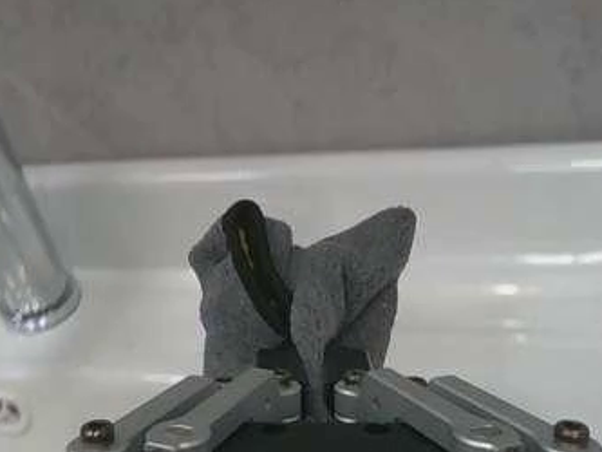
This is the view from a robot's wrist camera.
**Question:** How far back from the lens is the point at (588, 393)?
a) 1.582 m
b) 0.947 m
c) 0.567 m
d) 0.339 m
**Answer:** d) 0.339 m

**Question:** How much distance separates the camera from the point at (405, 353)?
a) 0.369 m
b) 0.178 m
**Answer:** a) 0.369 m

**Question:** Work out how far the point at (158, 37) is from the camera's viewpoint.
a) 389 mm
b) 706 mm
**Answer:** a) 389 mm

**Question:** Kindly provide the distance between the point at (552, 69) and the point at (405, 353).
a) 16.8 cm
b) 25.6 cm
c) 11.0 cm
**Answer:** a) 16.8 cm

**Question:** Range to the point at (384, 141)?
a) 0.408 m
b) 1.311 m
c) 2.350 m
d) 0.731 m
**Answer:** a) 0.408 m

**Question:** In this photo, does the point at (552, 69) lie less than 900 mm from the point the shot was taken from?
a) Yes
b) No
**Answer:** a) Yes

